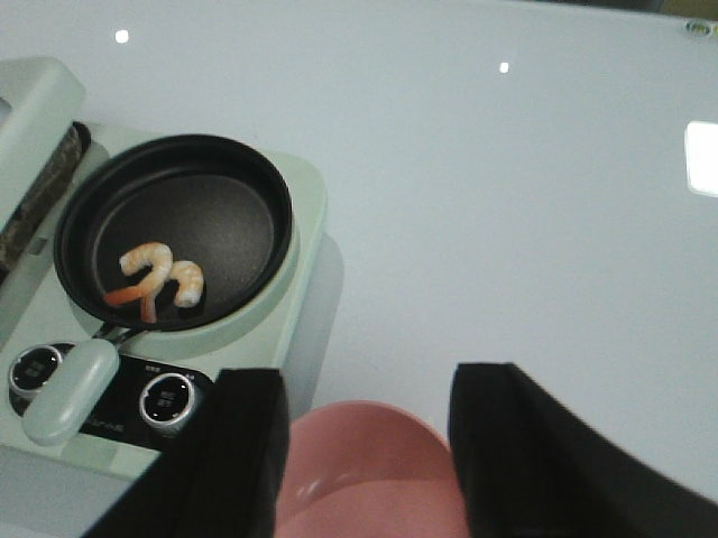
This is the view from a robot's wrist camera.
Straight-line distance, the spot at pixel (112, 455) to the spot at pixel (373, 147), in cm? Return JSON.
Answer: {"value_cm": 34.3}
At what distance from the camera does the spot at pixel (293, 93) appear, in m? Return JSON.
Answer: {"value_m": 0.574}
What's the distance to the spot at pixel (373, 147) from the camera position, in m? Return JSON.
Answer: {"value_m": 0.532}
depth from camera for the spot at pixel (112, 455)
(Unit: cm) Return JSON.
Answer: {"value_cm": 32.0}
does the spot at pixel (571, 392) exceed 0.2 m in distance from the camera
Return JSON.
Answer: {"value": true}
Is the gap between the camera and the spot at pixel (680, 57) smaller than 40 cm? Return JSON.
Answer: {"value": false}
